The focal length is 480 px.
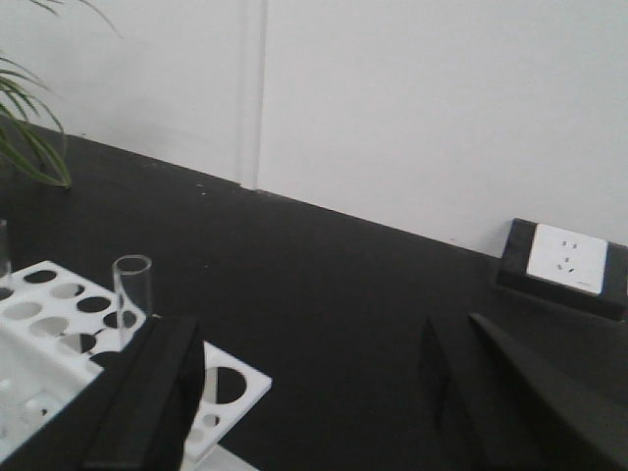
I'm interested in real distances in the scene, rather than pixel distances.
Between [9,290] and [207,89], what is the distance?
0.568m

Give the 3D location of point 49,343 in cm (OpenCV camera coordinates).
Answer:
(-16.7, 7.9, 30.7)

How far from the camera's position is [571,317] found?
593 mm

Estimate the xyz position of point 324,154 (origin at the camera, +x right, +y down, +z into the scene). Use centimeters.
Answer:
(1.8, -10.7, 79.4)

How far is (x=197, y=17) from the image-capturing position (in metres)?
0.806

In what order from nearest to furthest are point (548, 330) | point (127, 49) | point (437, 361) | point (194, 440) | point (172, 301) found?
point (437, 361) < point (194, 440) < point (172, 301) < point (548, 330) < point (127, 49)

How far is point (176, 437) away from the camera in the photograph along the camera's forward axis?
8.8 cm

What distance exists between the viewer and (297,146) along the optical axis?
810 millimetres

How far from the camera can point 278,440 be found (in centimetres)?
37.3

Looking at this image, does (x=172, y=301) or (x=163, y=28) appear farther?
(x=163, y=28)

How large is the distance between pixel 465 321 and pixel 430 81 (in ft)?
2.057

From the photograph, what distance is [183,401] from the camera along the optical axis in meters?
0.094

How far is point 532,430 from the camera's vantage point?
0.078m

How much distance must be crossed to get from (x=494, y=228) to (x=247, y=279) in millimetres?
376

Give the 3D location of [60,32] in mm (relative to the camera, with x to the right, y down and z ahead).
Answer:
(-493, -363, 945)

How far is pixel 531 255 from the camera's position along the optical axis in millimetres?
642

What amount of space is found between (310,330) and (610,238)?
437 millimetres

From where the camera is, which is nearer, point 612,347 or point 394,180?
point 612,347

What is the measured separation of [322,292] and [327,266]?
0.216 ft

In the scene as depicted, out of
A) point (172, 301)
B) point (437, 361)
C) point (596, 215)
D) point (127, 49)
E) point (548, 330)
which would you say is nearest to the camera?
point (437, 361)

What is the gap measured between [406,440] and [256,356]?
0.505 ft

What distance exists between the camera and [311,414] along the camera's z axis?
0.402 metres

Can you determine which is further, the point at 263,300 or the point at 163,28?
the point at 163,28
